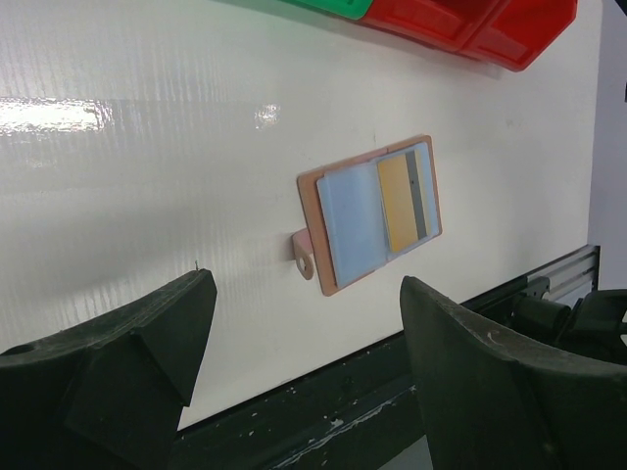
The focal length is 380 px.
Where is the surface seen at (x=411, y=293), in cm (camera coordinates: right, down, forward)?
(3.3, 1.8, 12.9)

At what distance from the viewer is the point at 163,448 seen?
0.342 ft

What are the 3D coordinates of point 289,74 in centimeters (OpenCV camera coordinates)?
(-1.7, -12.0, 28.0)

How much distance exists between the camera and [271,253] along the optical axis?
0.291 meters

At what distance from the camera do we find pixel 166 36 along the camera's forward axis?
0.752 feet

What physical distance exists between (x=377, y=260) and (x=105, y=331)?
0.919 ft

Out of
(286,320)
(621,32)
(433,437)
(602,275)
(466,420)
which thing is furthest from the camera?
(602,275)

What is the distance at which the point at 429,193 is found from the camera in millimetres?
384

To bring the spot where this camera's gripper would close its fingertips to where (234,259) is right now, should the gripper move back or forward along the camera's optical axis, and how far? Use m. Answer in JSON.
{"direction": "forward", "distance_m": 0.125}

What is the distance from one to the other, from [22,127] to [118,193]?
0.055m

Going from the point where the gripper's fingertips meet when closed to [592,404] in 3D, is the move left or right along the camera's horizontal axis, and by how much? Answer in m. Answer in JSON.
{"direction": "right", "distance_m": 0.040}

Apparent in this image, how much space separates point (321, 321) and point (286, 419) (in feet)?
0.282

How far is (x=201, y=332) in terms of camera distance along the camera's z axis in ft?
0.445

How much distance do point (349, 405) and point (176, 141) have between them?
10.89 inches

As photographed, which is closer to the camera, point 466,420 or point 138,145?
point 466,420

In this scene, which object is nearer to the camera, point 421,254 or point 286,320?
point 286,320

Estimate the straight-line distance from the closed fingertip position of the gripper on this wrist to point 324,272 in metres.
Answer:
0.169

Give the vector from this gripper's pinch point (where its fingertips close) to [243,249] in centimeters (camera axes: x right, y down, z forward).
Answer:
(-4.5, -0.9, 12.8)

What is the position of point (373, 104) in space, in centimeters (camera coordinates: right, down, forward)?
(5.3, -11.6, 33.0)

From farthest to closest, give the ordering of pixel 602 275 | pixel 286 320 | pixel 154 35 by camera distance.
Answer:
pixel 602 275 → pixel 286 320 → pixel 154 35

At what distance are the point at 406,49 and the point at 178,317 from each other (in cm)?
32.7

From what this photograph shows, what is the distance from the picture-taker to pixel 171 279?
0.250 m

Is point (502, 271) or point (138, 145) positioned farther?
point (502, 271)

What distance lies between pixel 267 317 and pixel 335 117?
167mm

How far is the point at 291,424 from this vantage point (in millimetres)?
322

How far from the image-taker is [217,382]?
0.912 feet

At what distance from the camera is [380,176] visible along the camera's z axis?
0.339 meters
